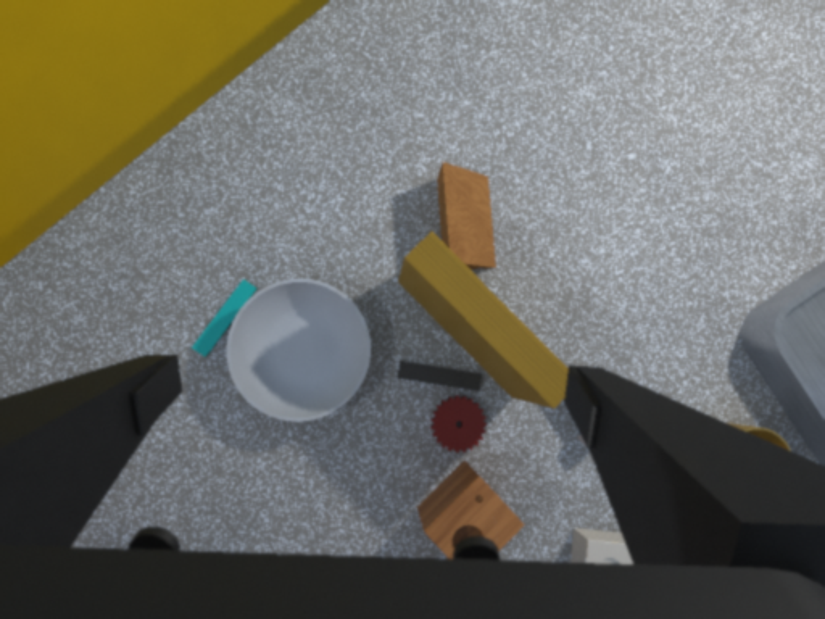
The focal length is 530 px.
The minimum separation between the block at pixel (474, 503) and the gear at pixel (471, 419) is 0.8 cm.
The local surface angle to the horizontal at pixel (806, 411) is 90 degrees.
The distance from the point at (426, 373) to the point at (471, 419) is 6.0 cm.
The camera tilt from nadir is 7 degrees.
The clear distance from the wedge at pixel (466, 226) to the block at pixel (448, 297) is 1.1 cm.
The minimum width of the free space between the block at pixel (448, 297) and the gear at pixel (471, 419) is 2.7 cm.
